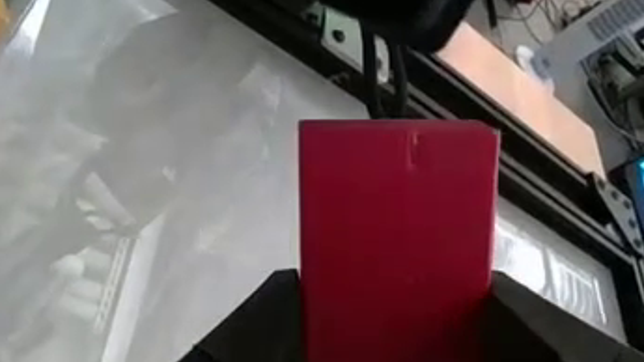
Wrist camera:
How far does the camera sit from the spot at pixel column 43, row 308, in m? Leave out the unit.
0.200
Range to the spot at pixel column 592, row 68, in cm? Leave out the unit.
343.3
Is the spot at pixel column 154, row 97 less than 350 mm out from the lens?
Yep
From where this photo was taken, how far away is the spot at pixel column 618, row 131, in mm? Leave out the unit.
3240
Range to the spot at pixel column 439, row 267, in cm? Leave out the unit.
9.6
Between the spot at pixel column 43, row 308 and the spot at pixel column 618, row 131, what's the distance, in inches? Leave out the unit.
137.1
